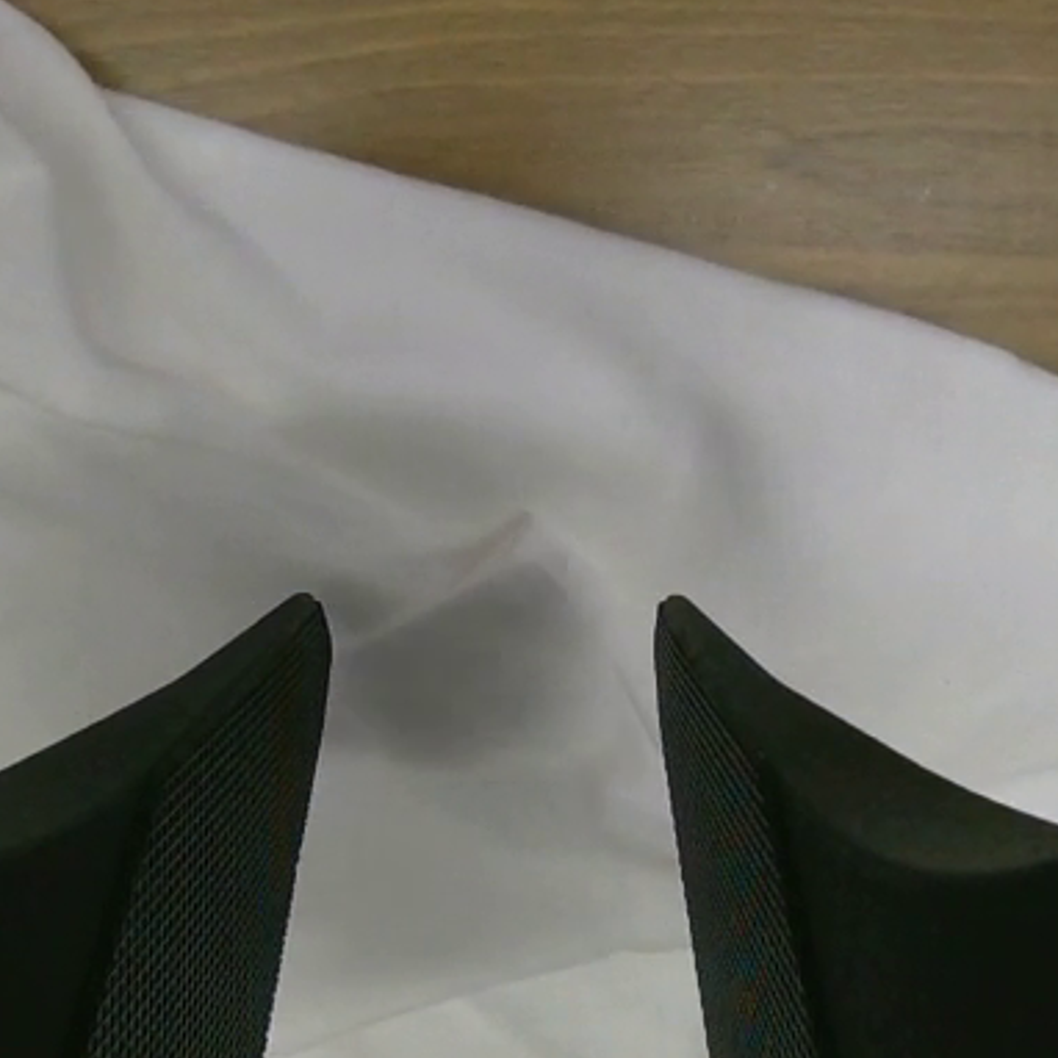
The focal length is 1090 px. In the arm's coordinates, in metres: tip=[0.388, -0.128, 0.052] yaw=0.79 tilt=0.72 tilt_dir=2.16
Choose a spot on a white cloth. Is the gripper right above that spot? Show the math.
White cloth: at (40, 372)
Going straight down, the gripper lands at: (458, 561)
Error right in the image ≈ -0.065 m
Error up in the image ≈ 0.033 m
Image right, in the arm's axes = (cos(yaw), sin(yaw)) = (cos(0.79), sin(0.79)) = (0.704, 0.710)
Image up, in the arm's axes = (-sin(yaw), cos(yaw)) = (-0.710, 0.704)
Move = error right × image right + error up × image up = -0.065 × (0.704, 0.710) + 0.033 × (-0.710, 0.704) = (-0.069, -0.023) m
New position = tip + move = (0.388, -0.128) + (-0.069, -0.023) = (0.319, -0.151) m
Length of the move = √((-0.069)² + (-0.023)²) = 0.073 m
Lined up (within 0.02 m)? 0.073 ≥ 0.02, so no
